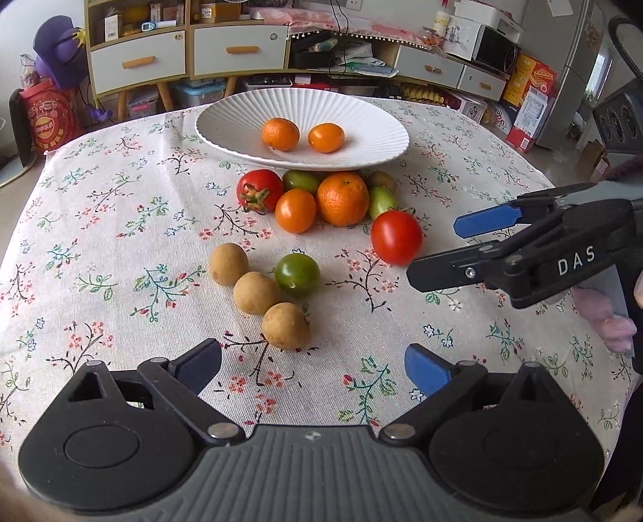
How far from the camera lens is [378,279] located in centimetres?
20.5

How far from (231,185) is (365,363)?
18.7 cm

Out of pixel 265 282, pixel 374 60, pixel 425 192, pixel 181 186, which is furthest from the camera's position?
pixel 374 60

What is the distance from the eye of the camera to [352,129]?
0.30 metres

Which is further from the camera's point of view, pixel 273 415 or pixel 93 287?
pixel 93 287

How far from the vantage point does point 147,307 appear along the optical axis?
0.551ft

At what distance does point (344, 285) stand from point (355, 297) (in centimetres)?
1.1

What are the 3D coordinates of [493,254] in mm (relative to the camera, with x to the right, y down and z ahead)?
(78, -9, 113)

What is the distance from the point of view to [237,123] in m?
0.28

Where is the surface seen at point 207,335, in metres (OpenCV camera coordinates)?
(-0.060, 0.035, 0.163)

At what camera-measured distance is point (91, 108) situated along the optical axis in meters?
0.83

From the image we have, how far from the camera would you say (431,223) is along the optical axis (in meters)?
0.25

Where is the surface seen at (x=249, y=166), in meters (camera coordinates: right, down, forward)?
(-0.059, -0.102, 0.264)

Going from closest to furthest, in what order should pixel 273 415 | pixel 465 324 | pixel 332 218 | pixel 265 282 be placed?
pixel 273 415 < pixel 265 282 < pixel 465 324 < pixel 332 218

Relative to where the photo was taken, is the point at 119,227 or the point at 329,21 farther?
the point at 329,21

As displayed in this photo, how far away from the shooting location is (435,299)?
20.0 centimetres

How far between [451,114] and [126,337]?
0.64 meters

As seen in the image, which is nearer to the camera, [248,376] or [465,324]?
[248,376]

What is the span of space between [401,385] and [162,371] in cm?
12.7

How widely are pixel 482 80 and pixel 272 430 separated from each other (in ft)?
6.60

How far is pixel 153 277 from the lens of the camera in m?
0.18

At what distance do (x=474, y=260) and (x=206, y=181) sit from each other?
0.23m

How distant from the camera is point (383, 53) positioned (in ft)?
3.64
